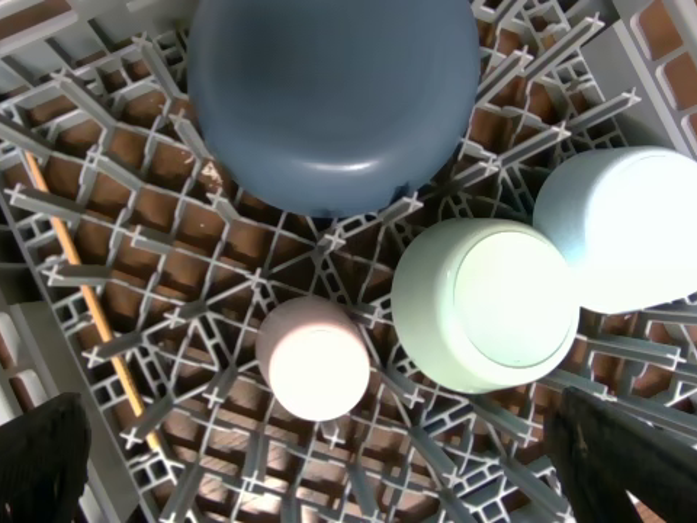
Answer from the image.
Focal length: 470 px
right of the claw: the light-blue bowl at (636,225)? Yes.
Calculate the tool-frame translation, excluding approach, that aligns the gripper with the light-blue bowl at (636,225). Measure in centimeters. 20.3 cm right and 3.2 cm down.
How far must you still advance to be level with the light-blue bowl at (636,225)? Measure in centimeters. 20.5 cm.
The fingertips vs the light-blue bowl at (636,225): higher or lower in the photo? Lower.
